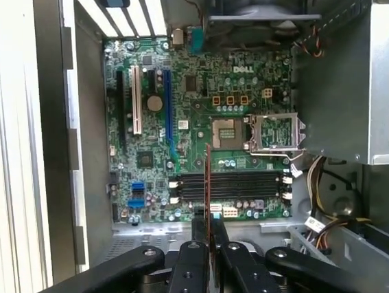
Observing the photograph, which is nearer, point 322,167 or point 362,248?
point 362,248

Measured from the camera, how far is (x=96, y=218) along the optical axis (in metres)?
0.31

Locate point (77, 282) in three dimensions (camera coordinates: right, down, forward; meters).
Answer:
(-0.038, 0.044, 0.086)

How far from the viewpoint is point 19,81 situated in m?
0.36

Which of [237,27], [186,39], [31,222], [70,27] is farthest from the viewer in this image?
[31,222]

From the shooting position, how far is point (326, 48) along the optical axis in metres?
0.29

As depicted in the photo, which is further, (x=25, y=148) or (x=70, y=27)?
(x=25, y=148)

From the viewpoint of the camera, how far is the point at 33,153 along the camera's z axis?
36.9cm

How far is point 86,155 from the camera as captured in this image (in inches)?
11.27

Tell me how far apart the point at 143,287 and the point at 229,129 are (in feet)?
0.92

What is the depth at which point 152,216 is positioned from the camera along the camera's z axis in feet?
1.21

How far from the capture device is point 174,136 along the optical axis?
1.184ft

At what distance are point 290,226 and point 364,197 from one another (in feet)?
0.37

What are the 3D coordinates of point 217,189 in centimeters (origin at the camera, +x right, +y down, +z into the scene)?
(3.1, 5.7, 36.2)

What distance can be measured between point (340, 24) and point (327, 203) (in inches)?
9.37

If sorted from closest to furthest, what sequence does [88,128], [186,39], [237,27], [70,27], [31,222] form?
[70,27] < [237,27] < [88,128] < [186,39] < [31,222]

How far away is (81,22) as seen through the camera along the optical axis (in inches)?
11.14

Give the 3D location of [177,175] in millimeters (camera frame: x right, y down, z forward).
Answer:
(-23, 38, 355)

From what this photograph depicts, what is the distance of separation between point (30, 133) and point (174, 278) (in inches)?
14.26

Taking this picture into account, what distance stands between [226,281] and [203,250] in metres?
0.01

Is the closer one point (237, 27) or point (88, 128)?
point (237, 27)

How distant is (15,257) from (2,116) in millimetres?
203

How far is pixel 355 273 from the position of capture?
30.6 cm
